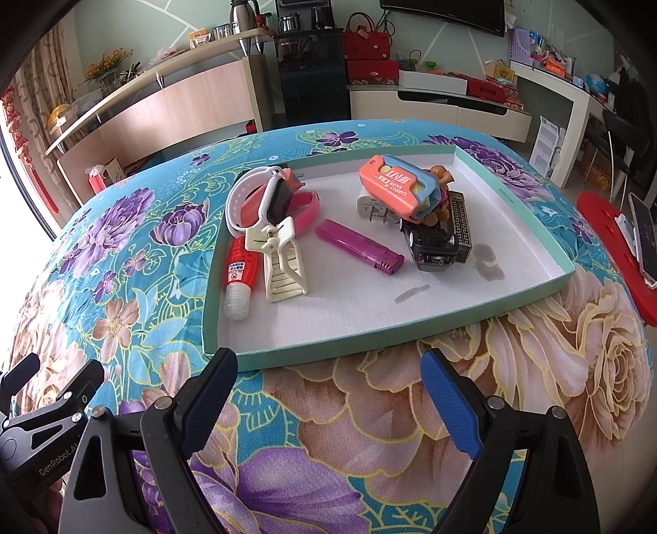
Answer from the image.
Q: Which has the larger distance to the camera, the black toy car near (431, 242) or the purple lighter near (357, 247)?
A: the purple lighter
Q: Is the white plug near (372, 208) at less than 52 cm from the camera? (yes/no)
A: yes
Q: Say the depth of the red-labelled glue bottle near (237, 275). (Unit: cm)
A: 18 cm
Q: how far away is the shallow teal-rimmed tray near (411, 331) from the camera in this shot
(Unit: cm)
A: 14 cm
Q: Not the pixel distance, the real one: how far is the orange toy knife near (396, 183) from the red-labelled glue bottle near (237, 275) (cm)?
A: 14 cm
